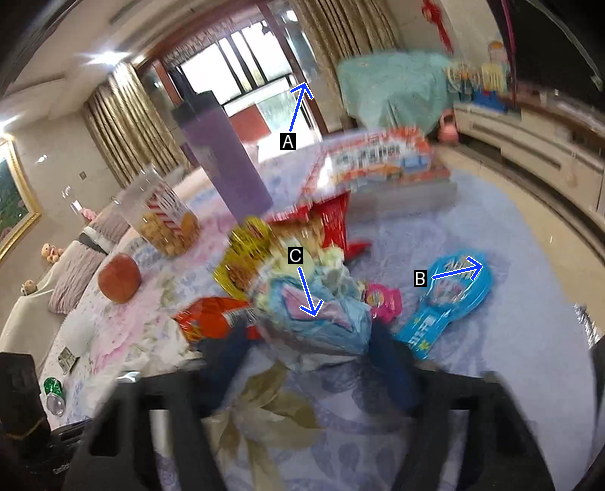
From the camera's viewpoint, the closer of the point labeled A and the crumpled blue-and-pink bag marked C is the crumpled blue-and-pink bag marked C.
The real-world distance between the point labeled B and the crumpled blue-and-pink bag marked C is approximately 11.7 centimetres.
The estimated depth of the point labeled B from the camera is 12.1 centimetres.
